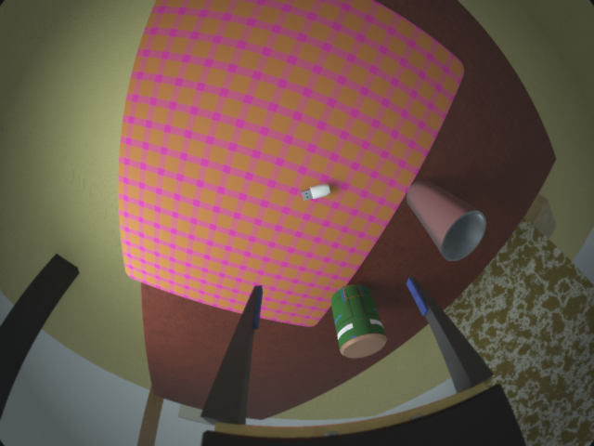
Q: Find the distance between the can near [357, 321] and pixel [340, 95]. I need it in centimetres. Tell me briefly.
A: Estimated: 30cm.
Q: What distance separates the can near [357, 321] from the camera? I need it in centimetres. Answer in a sentence.
A: I'd say 31cm.
Q: The cup near [444, 216] and pixel [78, 212]: how much farther off is the second one? I need it in centimetres. Tell me briefly.
A: by 71cm
Q: If I'm looking through this camera, how far away is pixel [279, 91]? I need it in centimetres. Tell me briefly.
A: 22cm, roughly.
Q: Could you estimate how far the plug near [316, 191] is from the camera? I need it in centimetres. Answer in a sentence.
A: The camera is 28cm from the plug near [316, 191].
